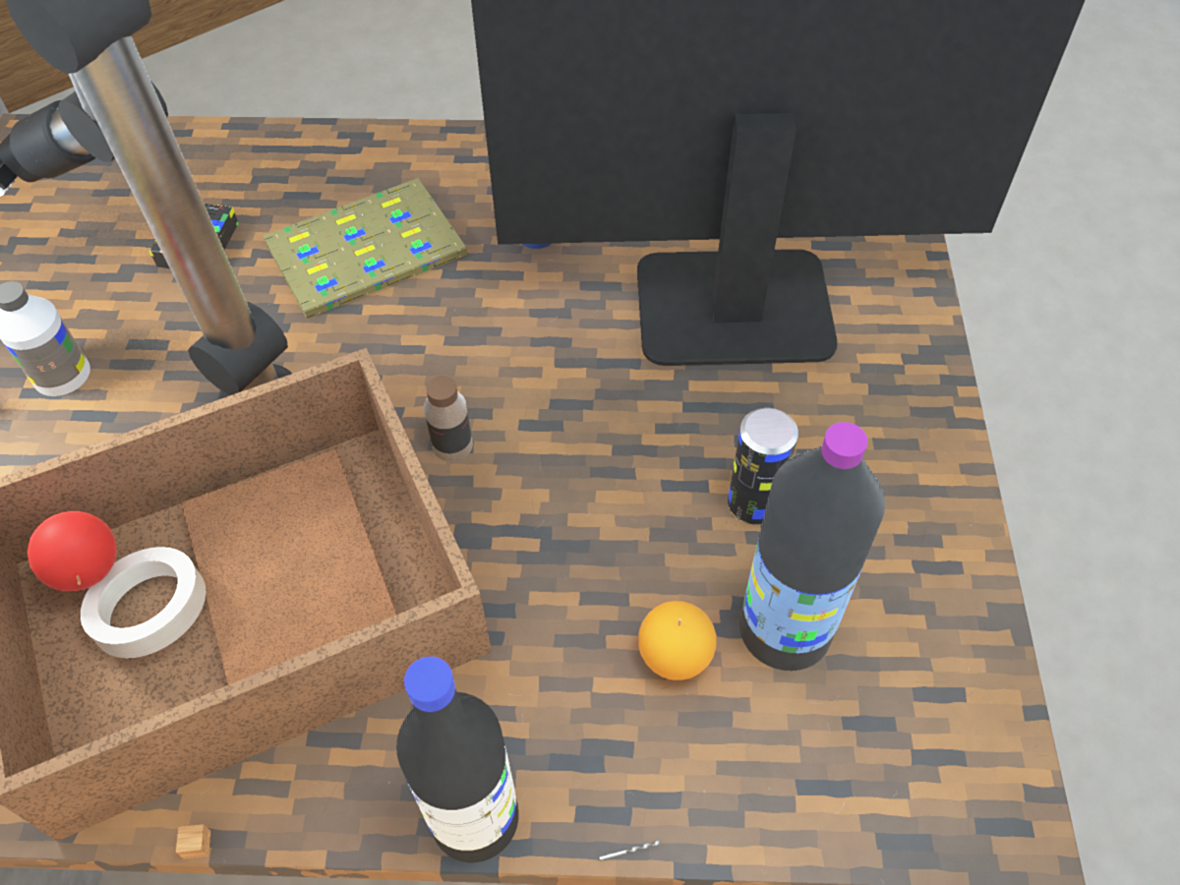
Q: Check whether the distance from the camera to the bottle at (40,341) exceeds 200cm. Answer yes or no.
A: No
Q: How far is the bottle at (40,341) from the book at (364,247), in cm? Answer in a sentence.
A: Measured in 3D, the distance from the bottle at (40,341) to the book at (364,247) is 37.1cm.
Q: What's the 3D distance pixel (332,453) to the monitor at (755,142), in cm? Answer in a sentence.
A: The vector from pixel (332,453) to the monitor at (755,142) has a length of 52.4cm.
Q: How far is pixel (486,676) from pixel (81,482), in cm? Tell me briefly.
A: distance from pixel (486,676) to pixel (81,482) is roughly 42.5cm
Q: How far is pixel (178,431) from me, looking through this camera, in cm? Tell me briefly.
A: The image puts pixel (178,431) at a depth of 103.0cm.
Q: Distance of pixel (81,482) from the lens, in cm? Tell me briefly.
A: In camera coordinates, pixel (81,482) has a depth of 102.5cm.
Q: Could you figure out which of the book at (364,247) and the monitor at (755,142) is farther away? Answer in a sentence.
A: Checking the book at (364,247) against the monitor at (755,142), the farther from the camera turns out to be the book.
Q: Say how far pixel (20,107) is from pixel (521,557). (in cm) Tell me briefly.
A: A string stretched from pixel (20,107) to pixel (521,557) would measure 259.9cm.
